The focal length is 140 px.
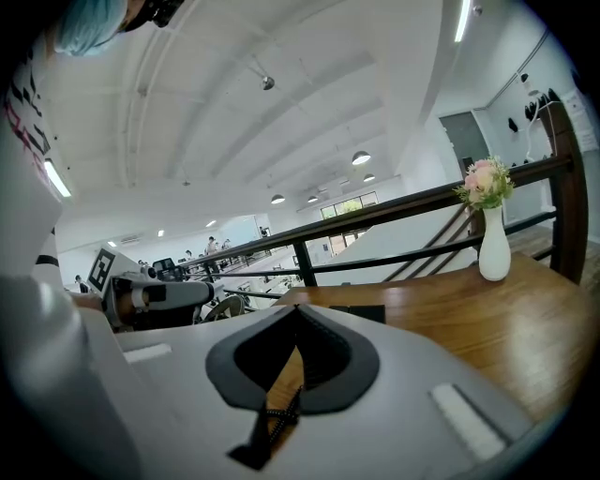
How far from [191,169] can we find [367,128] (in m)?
6.35

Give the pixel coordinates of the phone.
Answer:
(356,312)

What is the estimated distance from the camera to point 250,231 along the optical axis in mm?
6170

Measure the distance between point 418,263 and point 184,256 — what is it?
7130mm

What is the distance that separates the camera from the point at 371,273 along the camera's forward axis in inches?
72.59

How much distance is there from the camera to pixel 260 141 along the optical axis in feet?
13.18

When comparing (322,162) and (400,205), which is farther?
(322,162)

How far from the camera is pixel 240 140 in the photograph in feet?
12.27

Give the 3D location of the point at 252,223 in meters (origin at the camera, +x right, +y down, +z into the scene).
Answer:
(-1.956, -0.653, 6.224)

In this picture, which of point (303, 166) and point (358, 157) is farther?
point (303, 166)

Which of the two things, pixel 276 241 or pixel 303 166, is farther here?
pixel 303 166

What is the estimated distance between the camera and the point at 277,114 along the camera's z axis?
126.11 inches

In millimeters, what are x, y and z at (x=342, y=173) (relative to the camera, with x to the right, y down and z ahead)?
(2152, -2961, 6030)

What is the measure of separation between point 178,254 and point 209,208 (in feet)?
7.61

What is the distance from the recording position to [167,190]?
4.17 meters

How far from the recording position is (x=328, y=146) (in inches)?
189.19

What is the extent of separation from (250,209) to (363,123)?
5631mm

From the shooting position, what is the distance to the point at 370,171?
561.2 centimetres
